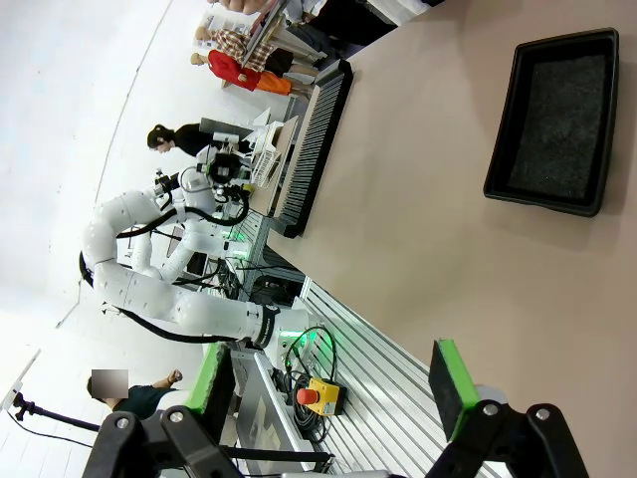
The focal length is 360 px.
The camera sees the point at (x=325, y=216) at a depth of 79.6 centimeters.
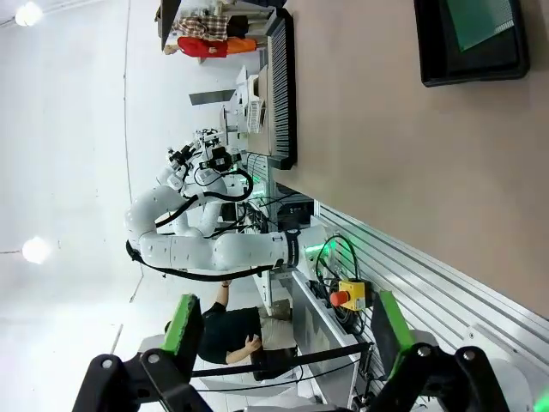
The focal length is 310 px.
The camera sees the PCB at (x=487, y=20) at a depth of 19.4 centimeters.
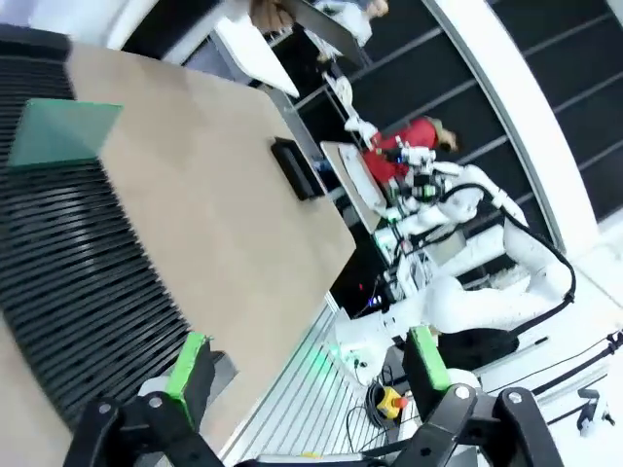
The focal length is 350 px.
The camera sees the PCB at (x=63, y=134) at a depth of 27.4 centimeters.
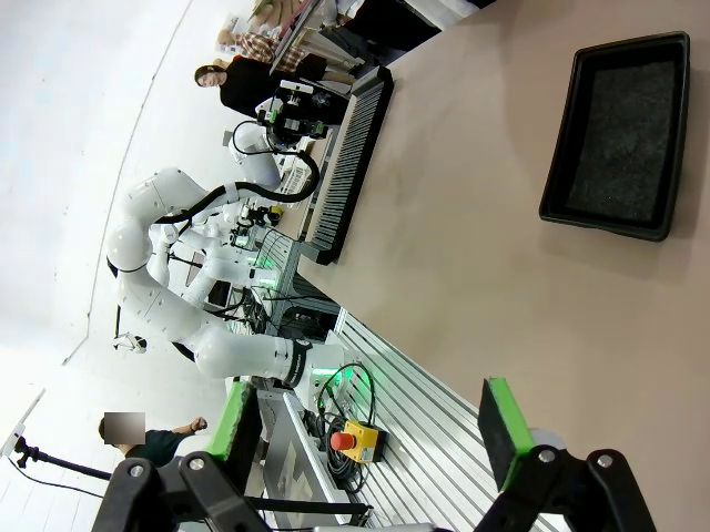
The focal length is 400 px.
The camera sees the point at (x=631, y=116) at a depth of 27.4 centimeters.
